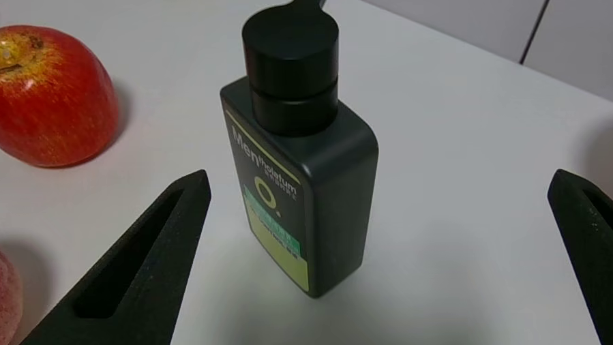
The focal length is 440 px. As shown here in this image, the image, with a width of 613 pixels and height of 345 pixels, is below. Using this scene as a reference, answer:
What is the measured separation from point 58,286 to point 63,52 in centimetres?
13.1

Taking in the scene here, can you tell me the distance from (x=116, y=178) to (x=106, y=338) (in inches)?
9.48

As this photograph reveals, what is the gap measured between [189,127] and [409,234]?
173mm

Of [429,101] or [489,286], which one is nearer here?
[489,286]

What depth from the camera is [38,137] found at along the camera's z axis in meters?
0.26

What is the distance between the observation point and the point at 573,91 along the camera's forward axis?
34.5 cm

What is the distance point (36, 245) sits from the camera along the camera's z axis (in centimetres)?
25.8

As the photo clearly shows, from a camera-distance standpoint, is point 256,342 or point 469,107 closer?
point 256,342

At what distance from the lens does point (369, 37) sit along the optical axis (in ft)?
1.32

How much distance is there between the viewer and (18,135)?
0.859 ft

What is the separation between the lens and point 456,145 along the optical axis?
12.16 inches

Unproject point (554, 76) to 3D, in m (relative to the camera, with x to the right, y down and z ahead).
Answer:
(0.205, -0.079, 0.356)

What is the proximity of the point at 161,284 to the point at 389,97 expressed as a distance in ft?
0.94

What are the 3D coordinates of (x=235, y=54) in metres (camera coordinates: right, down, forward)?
(-0.059, -0.099, 0.387)

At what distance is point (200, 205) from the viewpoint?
0.376 feet

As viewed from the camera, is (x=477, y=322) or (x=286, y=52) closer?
(x=286, y=52)

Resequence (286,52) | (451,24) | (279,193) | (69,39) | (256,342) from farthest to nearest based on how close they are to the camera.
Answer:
(451,24), (69,39), (256,342), (279,193), (286,52)

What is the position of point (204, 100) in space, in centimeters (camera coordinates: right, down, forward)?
(-7.6, -5.4, 34.6)

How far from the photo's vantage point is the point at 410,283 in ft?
0.78

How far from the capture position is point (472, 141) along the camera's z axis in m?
0.31

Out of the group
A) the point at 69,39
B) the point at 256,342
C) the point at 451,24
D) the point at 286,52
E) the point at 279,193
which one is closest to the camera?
the point at 286,52

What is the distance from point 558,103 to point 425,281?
0.663 ft

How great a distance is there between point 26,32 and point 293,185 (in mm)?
203
